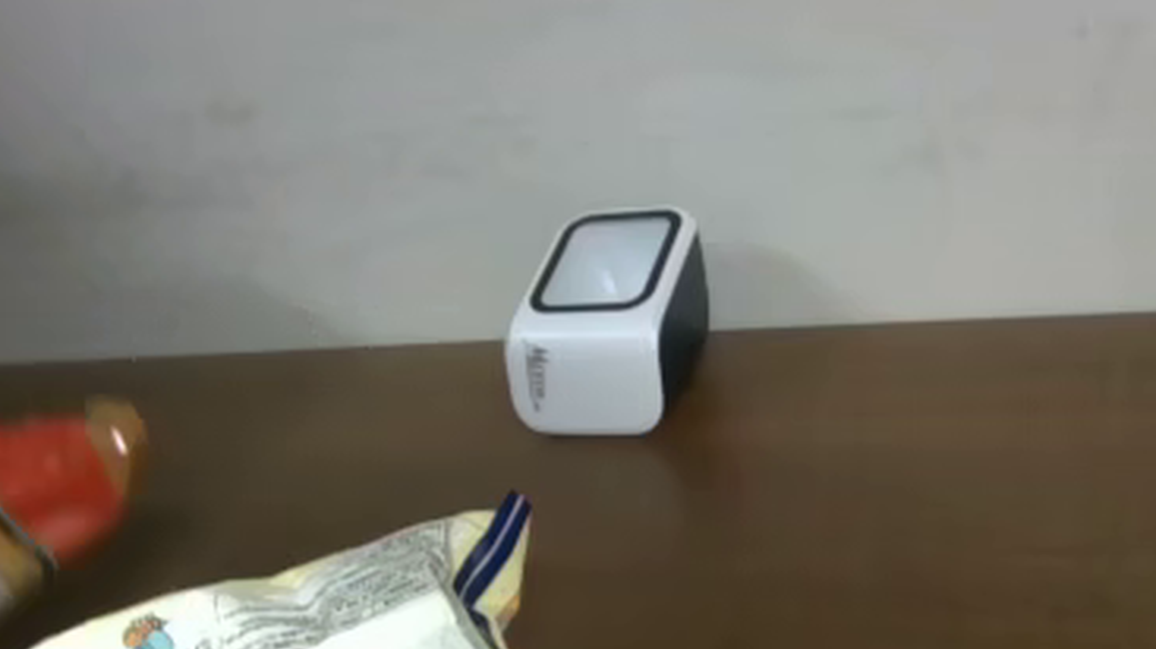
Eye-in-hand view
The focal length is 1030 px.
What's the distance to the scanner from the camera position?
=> 0.539 m.
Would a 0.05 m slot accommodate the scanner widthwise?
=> No.
